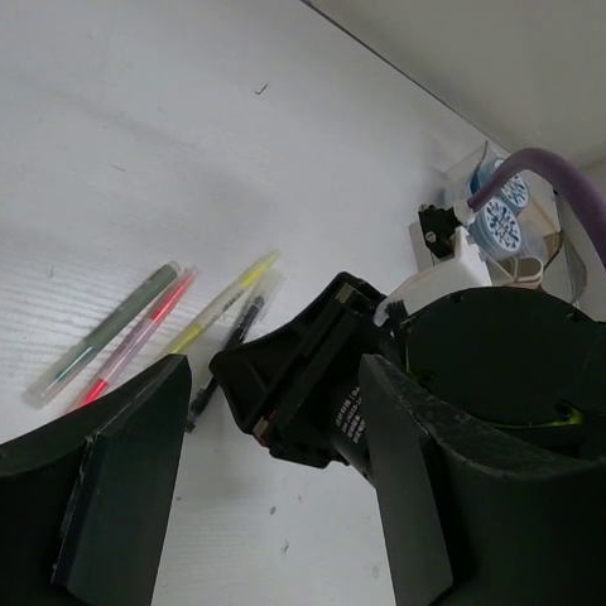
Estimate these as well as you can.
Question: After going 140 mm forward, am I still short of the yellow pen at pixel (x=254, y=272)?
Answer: yes

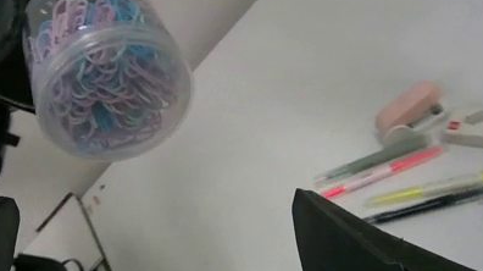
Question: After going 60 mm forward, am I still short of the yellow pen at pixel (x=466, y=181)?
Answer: yes

